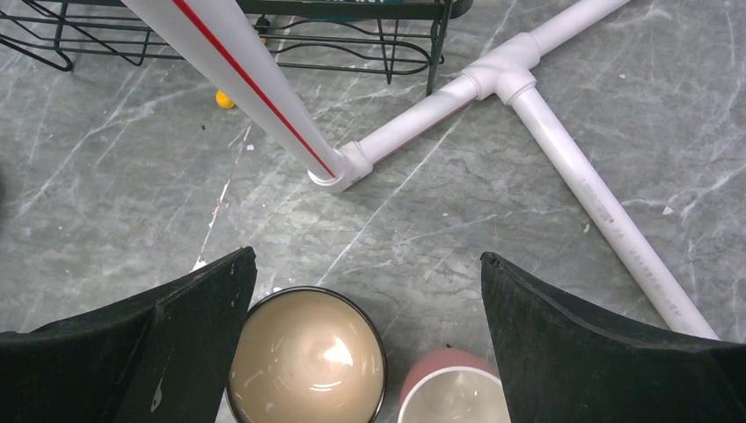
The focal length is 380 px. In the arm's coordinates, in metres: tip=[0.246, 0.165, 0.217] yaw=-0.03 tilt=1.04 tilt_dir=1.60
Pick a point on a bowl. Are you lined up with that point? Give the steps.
Bowl: pixel (306, 378)
Spot straight below the gripper: (395, 267)
Offset right in the image ≈ -0.078 m
Offset up in the image ≈ -0.097 m
Image right, in the arm's axes = (cos(yaw), sin(yaw)) = (cos(-0.03), sin(-0.03)) = (1.000, -0.030)
Image up, in the arm's axes = (-sin(yaw), cos(yaw)) = (0.030, 1.000)
Move = offset right × image right + offset up × image up = -0.078 × (1.000, -0.030) + (-0.097) × (0.030, 1.000) = (-0.081, -0.095) m
Target = tip + move = (0.246, 0.165) + (-0.081, -0.095) = (0.165, 0.070) m
Length of the move = √((-0.081)² + (-0.095)²) = 0.125 m
Lined up (within 0.02 m)? 0.125 ≥ 0.02, so no
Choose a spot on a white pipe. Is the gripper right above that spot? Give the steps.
White pipe: pixel (656, 281)
Spot straight below the gripper: (395, 267)
Offset right in the image ≈ 0.219 m
Offset up in the image ≈ -0.012 m
Image right, in the arm's axes = (cos(yaw), sin(yaw)) = (cos(-0.03), sin(-0.03)) = (1.000, -0.030)
Image up, in the arm's axes = (-sin(yaw), cos(yaw)) = (0.030, 1.000)
Move = offset right × image right + offset up × image up = 0.219 × (1.000, -0.030) + (-0.012) × (0.030, 1.000) = (0.219, -0.019) m
Target = tip + move = (0.246, 0.165) + (0.219, -0.019) = (0.465, 0.146) m
Length of the move = √(0.219² + (-0.019)²) = 0.220 m
Lined up (within 0.02 m)? 0.220 ≥ 0.02, so no
